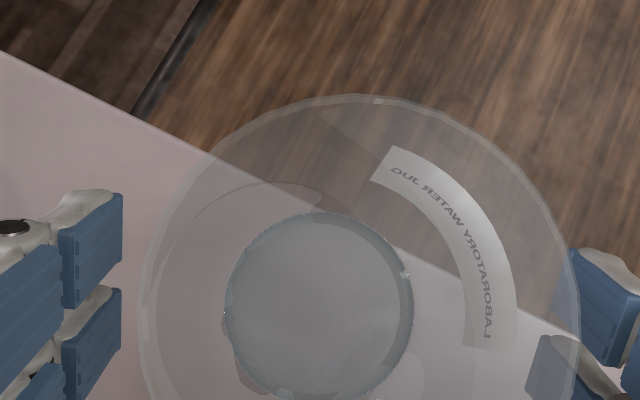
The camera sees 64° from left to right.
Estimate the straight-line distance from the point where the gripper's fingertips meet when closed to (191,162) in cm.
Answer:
13.1

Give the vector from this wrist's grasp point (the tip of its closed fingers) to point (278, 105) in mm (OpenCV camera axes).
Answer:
(-98, -240, 1013)

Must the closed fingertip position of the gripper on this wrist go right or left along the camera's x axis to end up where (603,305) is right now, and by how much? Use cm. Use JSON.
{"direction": "right", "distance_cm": 6.3}

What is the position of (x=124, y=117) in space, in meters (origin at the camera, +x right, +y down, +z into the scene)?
(-0.095, -0.040, 0.251)

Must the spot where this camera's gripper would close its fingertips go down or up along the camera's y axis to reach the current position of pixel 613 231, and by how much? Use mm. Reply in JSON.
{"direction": "down", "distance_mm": 43}

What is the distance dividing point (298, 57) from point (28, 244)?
113.7 centimetres

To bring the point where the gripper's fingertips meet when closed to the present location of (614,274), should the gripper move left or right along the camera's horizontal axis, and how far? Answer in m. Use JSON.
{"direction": "right", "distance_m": 0.067}

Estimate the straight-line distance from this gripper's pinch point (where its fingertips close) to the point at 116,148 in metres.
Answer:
0.154

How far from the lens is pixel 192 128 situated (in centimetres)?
113.2

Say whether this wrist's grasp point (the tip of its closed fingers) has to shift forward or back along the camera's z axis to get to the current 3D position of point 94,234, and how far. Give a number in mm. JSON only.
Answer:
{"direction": "back", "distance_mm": 28}

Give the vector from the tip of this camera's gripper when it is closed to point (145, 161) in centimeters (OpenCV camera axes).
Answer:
(-8.9, -4.6, 10.1)

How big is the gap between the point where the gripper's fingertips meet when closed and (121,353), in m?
0.131

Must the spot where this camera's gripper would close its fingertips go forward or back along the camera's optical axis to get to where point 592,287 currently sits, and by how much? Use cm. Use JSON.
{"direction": "back", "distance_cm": 1.8}

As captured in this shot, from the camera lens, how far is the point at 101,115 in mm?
251

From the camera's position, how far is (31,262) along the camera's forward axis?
0.312ft

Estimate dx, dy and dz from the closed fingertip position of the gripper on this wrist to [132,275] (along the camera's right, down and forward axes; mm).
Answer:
(-91, 7, 90)

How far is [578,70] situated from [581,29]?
4.36 inches

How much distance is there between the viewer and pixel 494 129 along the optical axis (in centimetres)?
119.0

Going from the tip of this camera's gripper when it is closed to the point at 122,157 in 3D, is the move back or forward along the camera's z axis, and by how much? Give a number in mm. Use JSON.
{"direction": "forward", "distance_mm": 101}

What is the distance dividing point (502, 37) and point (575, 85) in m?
0.207
